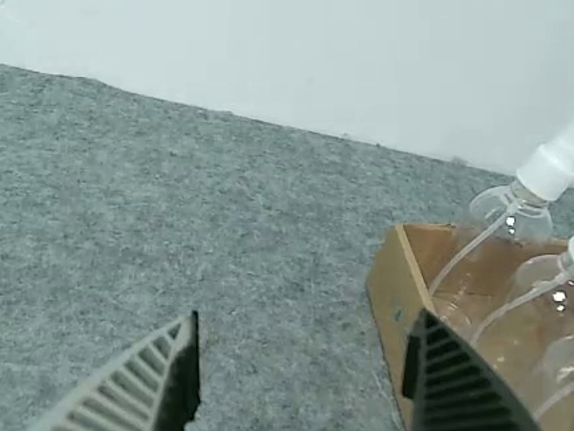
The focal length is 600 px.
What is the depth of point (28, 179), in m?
0.38
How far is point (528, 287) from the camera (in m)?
0.30
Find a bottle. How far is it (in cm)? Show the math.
Position in the image: (507, 214)
Opposite edges: (488, 190), (547, 240)
Apparent size = √((547 - 488)² + (240 - 190)²) = 77 px
Actual size ≈ 4.1 cm
Distance = focal length × actual size / apparent size = 600 × 4.1 / 77 = 31.9 cm
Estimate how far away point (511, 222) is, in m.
0.33
